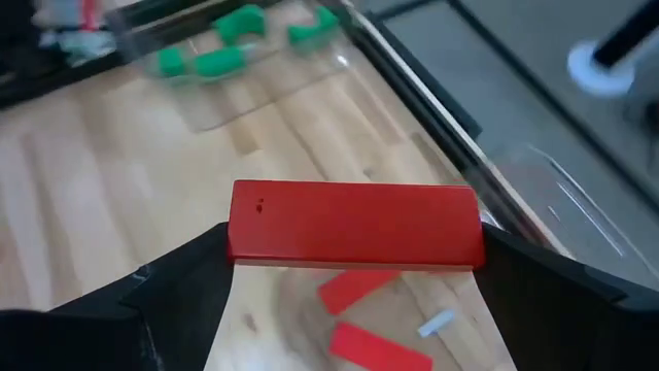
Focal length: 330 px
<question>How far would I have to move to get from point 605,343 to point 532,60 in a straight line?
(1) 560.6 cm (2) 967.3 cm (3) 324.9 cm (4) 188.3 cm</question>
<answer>4</answer>
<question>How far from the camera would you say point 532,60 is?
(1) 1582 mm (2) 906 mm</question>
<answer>1</answer>
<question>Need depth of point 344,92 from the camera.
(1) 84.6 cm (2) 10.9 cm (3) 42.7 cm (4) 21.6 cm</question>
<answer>3</answer>
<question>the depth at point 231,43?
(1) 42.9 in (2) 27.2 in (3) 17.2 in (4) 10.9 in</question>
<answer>3</answer>
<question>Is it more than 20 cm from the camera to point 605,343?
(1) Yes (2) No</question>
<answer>2</answer>
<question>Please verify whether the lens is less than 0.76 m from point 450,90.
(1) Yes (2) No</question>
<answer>2</answer>
